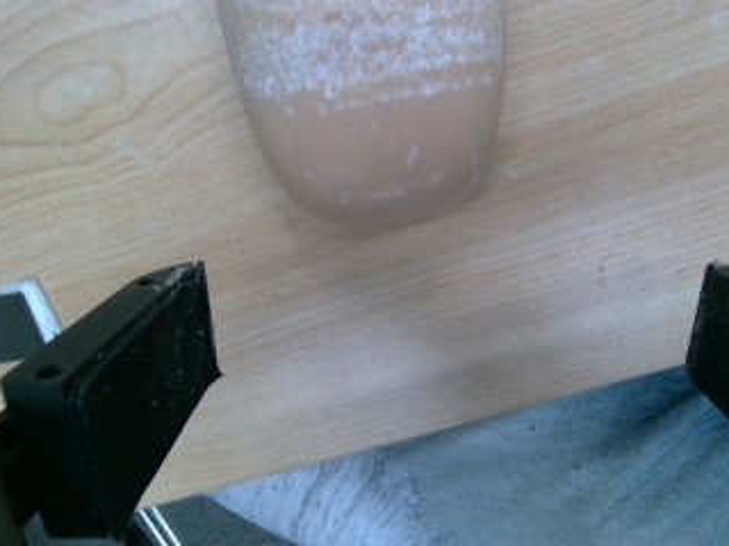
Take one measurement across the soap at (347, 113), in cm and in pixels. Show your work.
Real size ≈ 5.2 cm
Edges: (247, 113), (500, 113)
Size in the image = 500 − 247 = 253 px
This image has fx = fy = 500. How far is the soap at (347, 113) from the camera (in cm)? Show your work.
Depth = focal length × real size ÷ size in the image = 500 × 5.2 ÷ 253 = 10.3 cm
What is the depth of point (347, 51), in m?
0.09
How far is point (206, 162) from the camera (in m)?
0.13
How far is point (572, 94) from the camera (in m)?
0.12
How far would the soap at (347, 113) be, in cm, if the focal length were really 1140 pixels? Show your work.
Depth = focal length × real size ÷ size in the image = 1140 × 5.2 ÷ 253 = 23.4 cm
